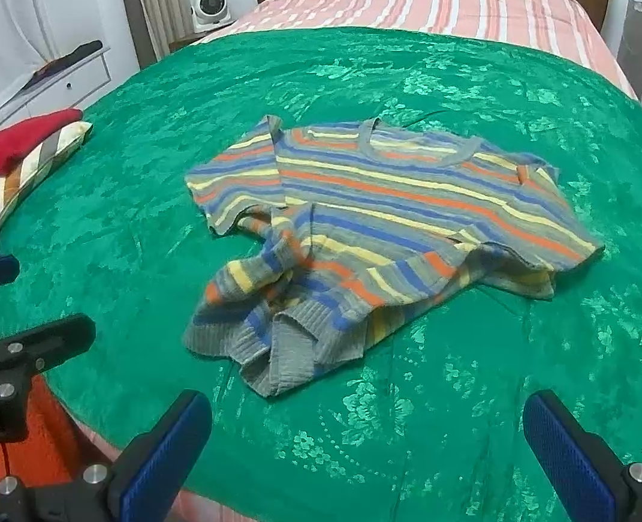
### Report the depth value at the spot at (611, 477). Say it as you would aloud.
five centimetres

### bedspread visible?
yes

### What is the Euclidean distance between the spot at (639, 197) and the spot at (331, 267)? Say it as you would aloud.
forty-three centimetres

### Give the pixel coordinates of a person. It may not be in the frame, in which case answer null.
null

